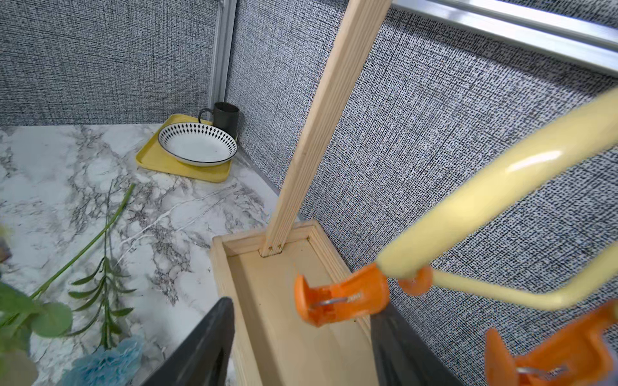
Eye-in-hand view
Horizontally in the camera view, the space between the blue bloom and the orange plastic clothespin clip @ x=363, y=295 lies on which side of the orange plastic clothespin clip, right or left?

left

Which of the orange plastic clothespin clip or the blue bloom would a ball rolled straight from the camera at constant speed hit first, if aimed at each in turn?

the orange plastic clothespin clip

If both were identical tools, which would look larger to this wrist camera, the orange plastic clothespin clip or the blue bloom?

the orange plastic clothespin clip

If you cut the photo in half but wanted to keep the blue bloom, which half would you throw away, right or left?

right

